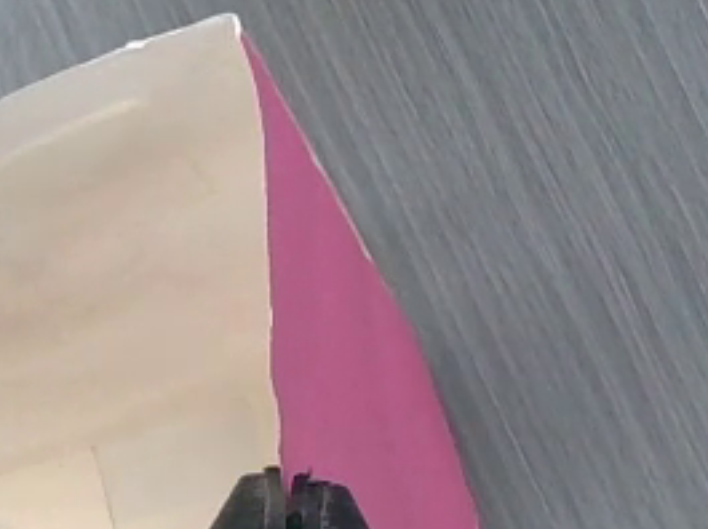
The pink-sided paper bag at 76,300 and the surface at 591,30 are 255 mm apart.
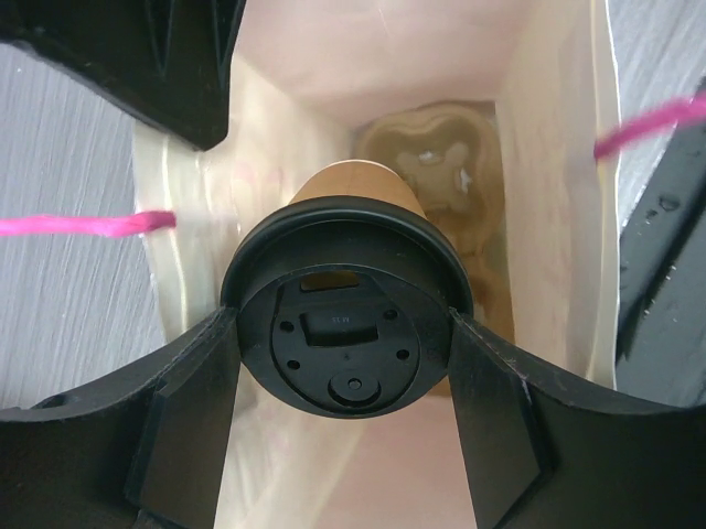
The lidded cup at 348,331 and the cup carrier at 447,176 are 205 mm apart.
